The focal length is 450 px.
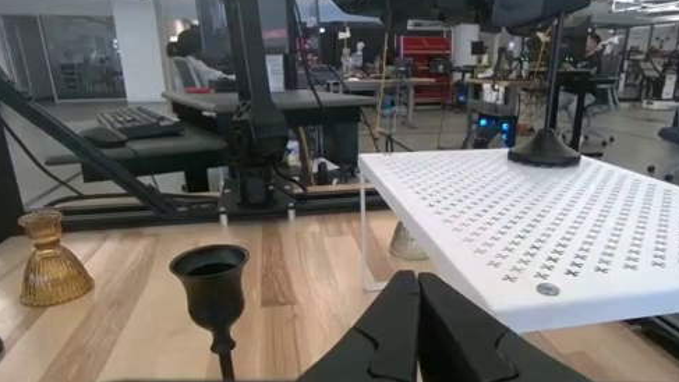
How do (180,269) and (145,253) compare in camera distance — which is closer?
(180,269)

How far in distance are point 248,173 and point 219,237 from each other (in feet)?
0.392

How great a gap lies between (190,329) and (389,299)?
399mm

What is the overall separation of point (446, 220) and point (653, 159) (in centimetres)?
416.1

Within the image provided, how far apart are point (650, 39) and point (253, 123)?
457.2 cm

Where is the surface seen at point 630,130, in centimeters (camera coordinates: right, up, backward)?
(278.3, 58.3, -412.6)

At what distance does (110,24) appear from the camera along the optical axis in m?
3.943

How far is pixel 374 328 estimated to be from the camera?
0.073 meters

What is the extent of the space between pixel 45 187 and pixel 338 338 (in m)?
0.621

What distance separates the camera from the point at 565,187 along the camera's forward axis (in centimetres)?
34.0

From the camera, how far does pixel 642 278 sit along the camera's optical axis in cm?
19.4

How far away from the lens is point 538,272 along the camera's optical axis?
0.203 m

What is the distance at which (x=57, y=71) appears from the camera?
3.945 metres

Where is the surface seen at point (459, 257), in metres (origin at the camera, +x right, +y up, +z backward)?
(0.061, -0.033, -0.223)

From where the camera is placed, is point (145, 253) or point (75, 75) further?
point (75, 75)

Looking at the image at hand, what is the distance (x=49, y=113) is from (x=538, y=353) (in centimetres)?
77.7

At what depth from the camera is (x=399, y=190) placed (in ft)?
1.122

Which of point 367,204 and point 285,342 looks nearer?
point 285,342

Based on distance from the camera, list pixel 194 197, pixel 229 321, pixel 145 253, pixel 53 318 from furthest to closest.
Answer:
pixel 194 197
pixel 145 253
pixel 53 318
pixel 229 321

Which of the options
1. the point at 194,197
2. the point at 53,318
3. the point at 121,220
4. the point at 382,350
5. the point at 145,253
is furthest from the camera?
the point at 194,197

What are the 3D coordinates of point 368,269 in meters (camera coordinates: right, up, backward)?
(0.037, -0.097, -0.549)

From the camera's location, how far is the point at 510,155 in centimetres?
43.0

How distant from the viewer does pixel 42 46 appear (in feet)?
12.812
